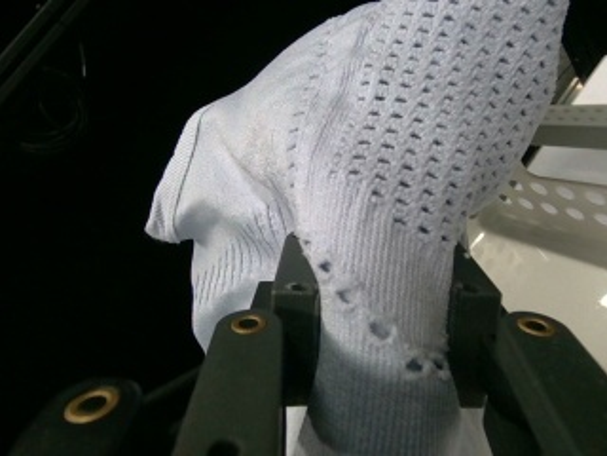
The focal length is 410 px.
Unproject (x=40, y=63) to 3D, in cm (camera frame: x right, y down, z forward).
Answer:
(-40.1, -25.1, 64.8)

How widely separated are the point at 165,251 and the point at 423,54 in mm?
841

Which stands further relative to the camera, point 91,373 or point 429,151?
point 91,373

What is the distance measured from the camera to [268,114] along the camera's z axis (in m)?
0.113

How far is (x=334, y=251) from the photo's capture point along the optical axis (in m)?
0.082

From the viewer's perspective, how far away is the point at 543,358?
2.37 inches

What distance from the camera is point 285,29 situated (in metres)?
0.812

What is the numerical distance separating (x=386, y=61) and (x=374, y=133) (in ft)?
0.047

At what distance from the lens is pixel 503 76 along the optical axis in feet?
0.248

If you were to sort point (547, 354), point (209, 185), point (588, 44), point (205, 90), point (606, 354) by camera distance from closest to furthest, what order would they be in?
point (547, 354), point (209, 185), point (606, 354), point (205, 90), point (588, 44)

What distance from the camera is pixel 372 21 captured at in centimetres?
8.3

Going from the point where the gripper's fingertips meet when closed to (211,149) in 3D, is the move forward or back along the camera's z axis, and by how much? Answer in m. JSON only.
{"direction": "forward", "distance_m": 0.038}

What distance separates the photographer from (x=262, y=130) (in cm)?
11.7

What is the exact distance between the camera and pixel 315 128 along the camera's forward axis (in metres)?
0.088

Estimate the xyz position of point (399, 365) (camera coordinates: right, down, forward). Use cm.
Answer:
(1.8, 2.5, 7.5)

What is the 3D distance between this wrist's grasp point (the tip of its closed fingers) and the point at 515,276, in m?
0.156

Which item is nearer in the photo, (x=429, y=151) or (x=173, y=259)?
(x=429, y=151)

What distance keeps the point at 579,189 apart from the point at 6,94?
75.1cm

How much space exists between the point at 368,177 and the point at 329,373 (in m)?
0.038

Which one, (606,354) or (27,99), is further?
(27,99)

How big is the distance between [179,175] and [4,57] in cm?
64.7

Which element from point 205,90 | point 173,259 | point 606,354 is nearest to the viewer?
point 606,354

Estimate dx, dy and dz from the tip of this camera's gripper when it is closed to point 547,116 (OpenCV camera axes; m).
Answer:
(0.087, -0.053, 0.055)

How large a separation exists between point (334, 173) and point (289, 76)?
3.6 cm

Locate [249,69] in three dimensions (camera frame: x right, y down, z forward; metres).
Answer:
(-0.105, -0.310, 0.812)

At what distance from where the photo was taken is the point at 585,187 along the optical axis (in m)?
0.181

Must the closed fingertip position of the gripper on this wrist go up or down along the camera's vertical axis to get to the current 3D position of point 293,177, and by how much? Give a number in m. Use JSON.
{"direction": "up", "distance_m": 0.018}
